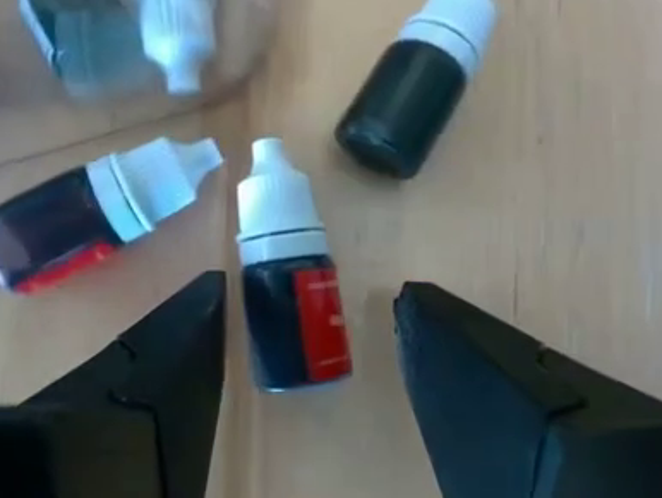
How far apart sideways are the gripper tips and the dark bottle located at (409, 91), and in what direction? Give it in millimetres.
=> 18 millimetres to the right
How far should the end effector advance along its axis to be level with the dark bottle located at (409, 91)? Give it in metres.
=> about 0.015 metres
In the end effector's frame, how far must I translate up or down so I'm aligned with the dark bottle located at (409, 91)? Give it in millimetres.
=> 38 millimetres up
